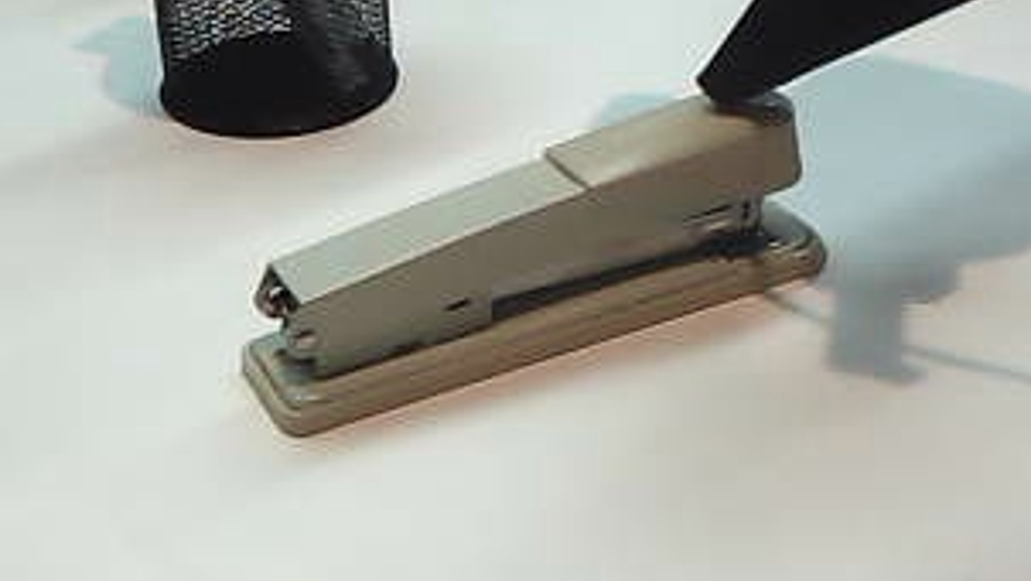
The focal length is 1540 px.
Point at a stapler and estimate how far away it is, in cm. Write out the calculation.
Pixel: (643, 220)
Endpoints: (248, 346), (797, 171)
Size in the image = sqrt((797 - 248)^2 + (346 - 171)^2) = 576 px
True size: about 15.2 cm
Depth = focal length * true size / size in the image = 1540 * 15.2 / 576 = 40.6 cm
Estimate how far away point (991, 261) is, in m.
0.421
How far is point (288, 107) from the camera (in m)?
0.510
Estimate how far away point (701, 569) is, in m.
0.325
